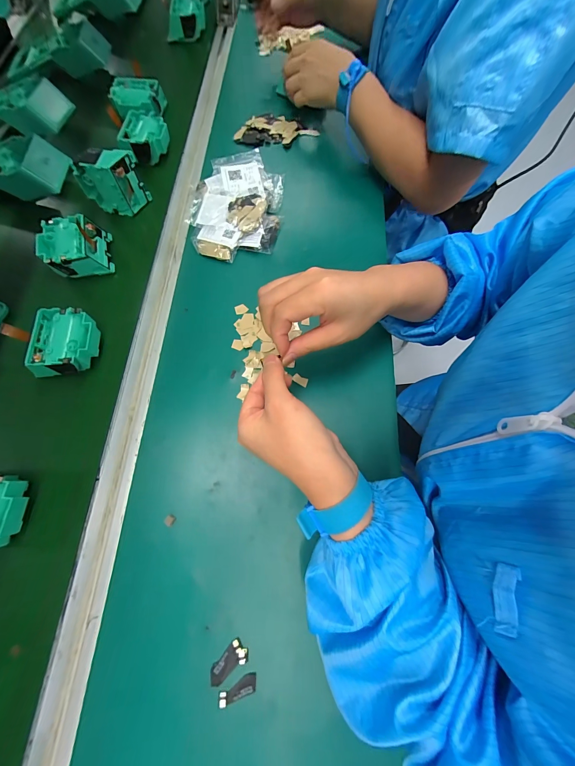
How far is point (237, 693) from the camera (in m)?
0.261
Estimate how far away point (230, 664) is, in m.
0.266
